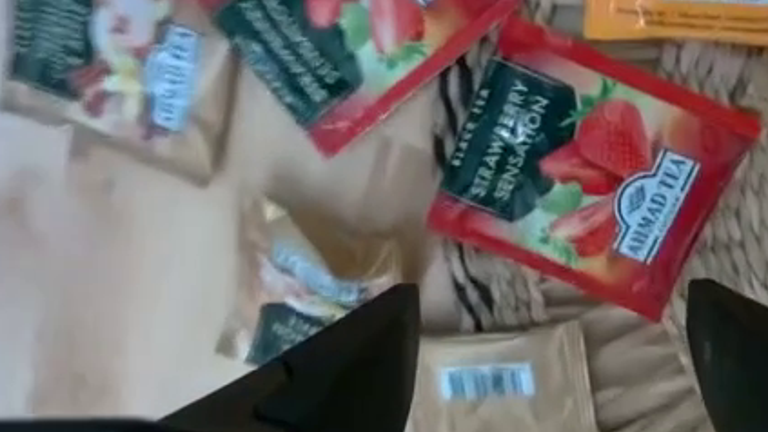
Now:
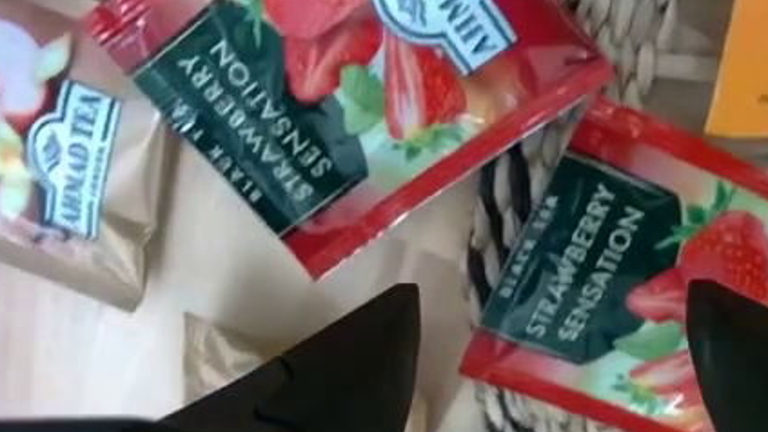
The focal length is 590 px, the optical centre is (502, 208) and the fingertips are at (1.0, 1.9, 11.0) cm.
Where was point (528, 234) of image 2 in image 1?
[470, 118]
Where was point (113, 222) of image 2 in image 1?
[195, 122]
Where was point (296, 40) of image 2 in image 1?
out of view
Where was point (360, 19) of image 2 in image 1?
out of view
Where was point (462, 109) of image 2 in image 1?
[423, 31]
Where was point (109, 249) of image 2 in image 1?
[192, 141]
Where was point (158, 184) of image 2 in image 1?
[225, 94]
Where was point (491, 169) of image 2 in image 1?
[446, 77]
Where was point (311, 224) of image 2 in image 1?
[326, 118]
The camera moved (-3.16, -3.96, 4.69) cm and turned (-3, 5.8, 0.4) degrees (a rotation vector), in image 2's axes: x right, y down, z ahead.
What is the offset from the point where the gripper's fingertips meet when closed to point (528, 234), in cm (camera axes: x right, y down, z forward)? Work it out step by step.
Same point in image 1: (470, 118)
Lens distortion: small
Corrected for the turn = (470, 118) rotated by (3, -5.8, -0.4) degrees = (408, 85)
Parallax in y = 85 − 234 = -149 px
Pixels from centre = 85 − 208 = -123 px
Depth = (focal length × move down − pixels from centre × move ahead) ÷ parallax = (590 × (-3.96) − (-123) × 4.69) ÷ (-149) = (-2336.4 − (-576.87)) ÷ (-149) = -1759.53 ÷ (-149) = 11.8 cm
Right of the camera = (x − centre x) × depth ÷ focal length = (528 − 502) × 11.8 ÷ 590 = 0.5 cm
Down from the camera = (y − centre y) × depth ÷ focal length = (234 − 208) × 11.8 ÷ 590 = 0.5 cm
Offset = (right, down, depth) − fingertips = (0.5, 0.5, 11.8) − (1.0, 1.9, 11.0) = (-0.5, -1.4, 0.8) cm
Would closing now pinch that exact spot? maybe
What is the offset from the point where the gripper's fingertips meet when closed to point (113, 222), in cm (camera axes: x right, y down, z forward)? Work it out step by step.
Same point in image 1: (195, 122)
Lens distortion: small
Corrected for the turn = (195, 122) rotated by (3, -5.8, -0.4) degrees = (110, 86)
Parallax in y = 86 − 222 = -136 px
Pixels from centre = 86 − 208 = -122 px
Depth = (focal length × move down − pixels from centre × move ahead) ÷ parallax = (590 × (-3.96) − (-122) × 4.69) ÷ (-136) = (-2336.4 − (-572.18)) ÷ (-136) = -1764.22 ÷ (-136) = 13.0 cm
Right of the camera = (x − centre x) × depth ÷ focal length = (113 − 502) × 13.0 ÷ 590 = -8.6 cm
Down from the camera = (y − centre y) × depth ÷ focal length = (222 − 208) × 13.0 ÷ 590 = 0.3 cm
Offset = (right, down, depth) − fingertips = (-8.6, 0.3, 13.0) − (1.0, 1.9, 11.0) = (-9.6, -1.6, 2.0) cm
Would closing now pinch that exact spot? no
